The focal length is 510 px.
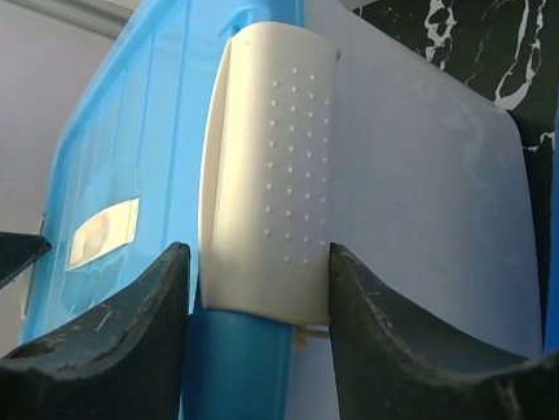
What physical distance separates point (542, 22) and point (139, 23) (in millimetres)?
213

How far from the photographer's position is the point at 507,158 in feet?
0.842

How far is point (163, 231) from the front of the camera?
0.586 feet

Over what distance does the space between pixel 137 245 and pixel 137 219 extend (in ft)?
0.038

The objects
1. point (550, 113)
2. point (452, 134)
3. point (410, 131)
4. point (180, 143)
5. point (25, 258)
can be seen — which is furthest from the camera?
point (25, 258)

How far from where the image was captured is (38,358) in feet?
0.231

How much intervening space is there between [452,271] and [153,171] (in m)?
0.128

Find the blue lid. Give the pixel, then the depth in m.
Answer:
[159,99], 0.208 m

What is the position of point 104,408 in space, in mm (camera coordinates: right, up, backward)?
(-23, -27, -68)

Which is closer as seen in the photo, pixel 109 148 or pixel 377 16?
pixel 109 148

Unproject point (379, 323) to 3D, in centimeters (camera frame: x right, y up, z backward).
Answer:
(1.7, -2.0, -9.0)

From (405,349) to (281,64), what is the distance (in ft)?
0.294

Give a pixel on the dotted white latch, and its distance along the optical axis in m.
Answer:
(269,189), 0.130 m

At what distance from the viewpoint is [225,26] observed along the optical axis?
6.14 inches

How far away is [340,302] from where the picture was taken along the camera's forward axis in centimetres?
12.0

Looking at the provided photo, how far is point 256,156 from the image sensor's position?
131 millimetres

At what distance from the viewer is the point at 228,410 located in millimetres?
123

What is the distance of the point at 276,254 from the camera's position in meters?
0.127

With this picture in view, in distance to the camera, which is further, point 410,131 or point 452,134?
point 452,134
